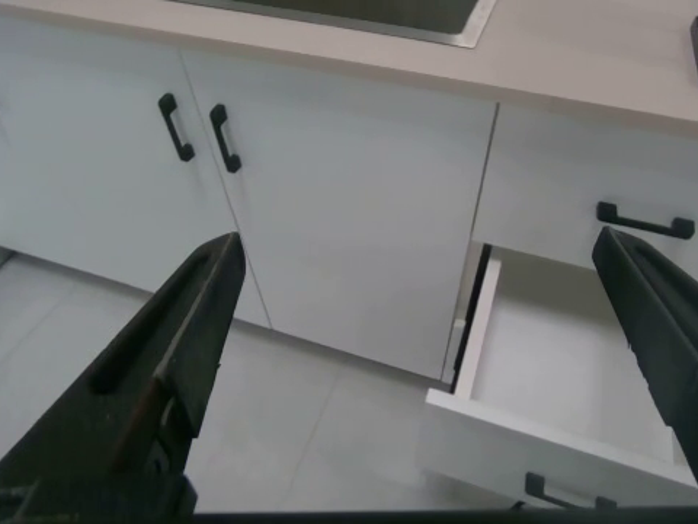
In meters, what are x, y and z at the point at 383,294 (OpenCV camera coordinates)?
(0.060, 0.057, 0.821)

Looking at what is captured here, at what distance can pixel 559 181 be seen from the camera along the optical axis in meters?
0.530

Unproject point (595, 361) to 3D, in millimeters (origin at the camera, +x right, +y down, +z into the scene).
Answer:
(388, 157, 712)

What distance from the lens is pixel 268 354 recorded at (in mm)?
1134

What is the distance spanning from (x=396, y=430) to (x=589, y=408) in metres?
0.453

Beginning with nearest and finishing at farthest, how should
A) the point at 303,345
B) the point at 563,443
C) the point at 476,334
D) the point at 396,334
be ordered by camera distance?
1. the point at 563,443
2. the point at 476,334
3. the point at 396,334
4. the point at 303,345

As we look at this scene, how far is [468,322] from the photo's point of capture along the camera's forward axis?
78.0cm

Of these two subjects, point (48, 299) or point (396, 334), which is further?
point (48, 299)

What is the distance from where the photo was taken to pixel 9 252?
1.346 m

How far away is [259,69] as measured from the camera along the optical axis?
562mm

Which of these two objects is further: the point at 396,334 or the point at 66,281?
the point at 66,281

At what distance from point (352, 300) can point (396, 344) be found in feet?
0.460

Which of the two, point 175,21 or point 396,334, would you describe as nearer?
point 175,21

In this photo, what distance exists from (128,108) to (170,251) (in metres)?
0.331

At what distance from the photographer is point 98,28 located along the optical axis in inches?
23.20

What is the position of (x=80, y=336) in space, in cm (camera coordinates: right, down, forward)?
(-65.3, 18.3, 119.5)

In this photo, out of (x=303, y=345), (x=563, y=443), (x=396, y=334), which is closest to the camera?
(x=563, y=443)

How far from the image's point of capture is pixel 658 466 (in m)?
0.463

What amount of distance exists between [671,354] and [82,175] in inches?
37.82

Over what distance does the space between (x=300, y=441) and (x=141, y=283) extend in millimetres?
508

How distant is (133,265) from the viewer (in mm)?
1061

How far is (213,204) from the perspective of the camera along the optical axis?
79.7 cm

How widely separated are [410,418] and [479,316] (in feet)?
1.623
